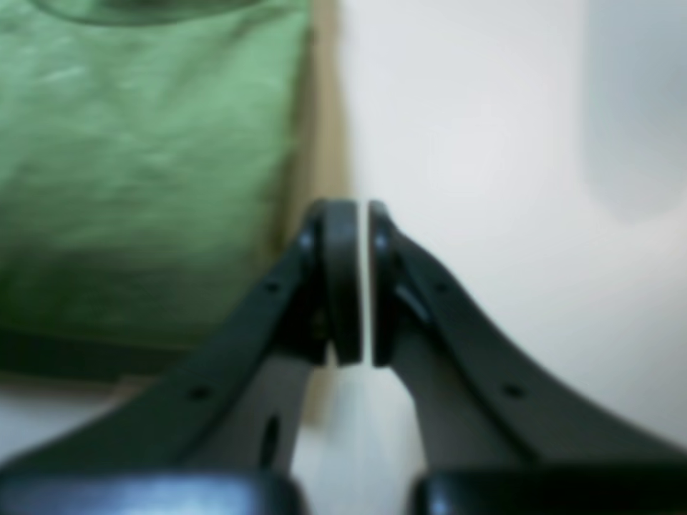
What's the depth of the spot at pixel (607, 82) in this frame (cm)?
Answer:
24.0 centimeters
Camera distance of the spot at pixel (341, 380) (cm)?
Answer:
18.7 centimeters
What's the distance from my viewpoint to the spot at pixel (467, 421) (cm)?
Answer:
6.2 centimeters
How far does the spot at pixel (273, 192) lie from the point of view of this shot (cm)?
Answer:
17.9 centimeters
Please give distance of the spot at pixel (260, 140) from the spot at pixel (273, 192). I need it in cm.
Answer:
2.6 centimeters
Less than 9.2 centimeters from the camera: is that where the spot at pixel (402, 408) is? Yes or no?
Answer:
no
